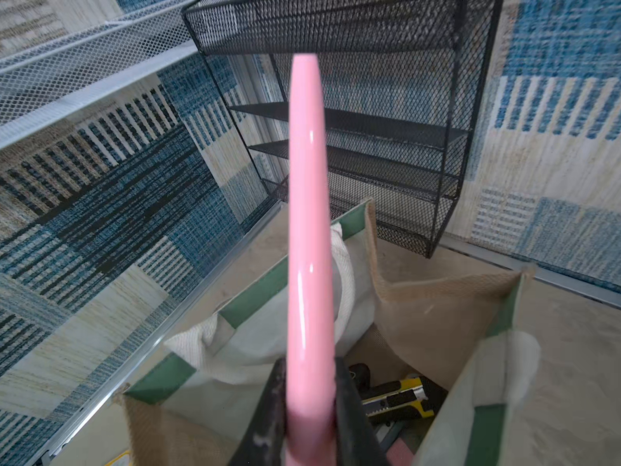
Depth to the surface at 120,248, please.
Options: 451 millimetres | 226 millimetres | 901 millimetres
451 millimetres
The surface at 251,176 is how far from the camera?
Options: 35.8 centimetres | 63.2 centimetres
63.2 centimetres
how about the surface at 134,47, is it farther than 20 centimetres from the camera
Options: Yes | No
Yes
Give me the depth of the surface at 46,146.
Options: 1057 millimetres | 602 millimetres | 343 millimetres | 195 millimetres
343 millimetres
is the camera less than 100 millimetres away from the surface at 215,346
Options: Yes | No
No
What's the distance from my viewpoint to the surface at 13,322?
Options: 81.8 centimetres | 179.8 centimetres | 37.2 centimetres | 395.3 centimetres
37.2 centimetres
